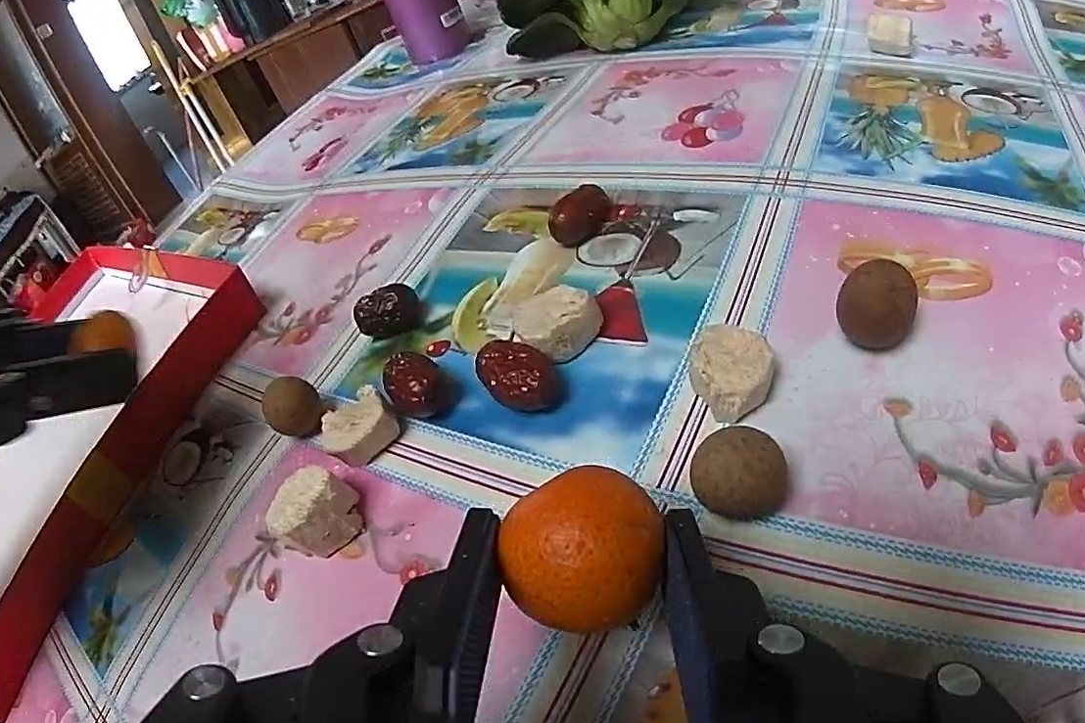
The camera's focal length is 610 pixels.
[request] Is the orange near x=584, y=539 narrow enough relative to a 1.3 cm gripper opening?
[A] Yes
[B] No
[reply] B
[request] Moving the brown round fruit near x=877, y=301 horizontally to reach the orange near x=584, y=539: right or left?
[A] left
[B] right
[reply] A
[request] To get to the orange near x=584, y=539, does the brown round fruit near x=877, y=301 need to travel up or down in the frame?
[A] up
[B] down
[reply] B
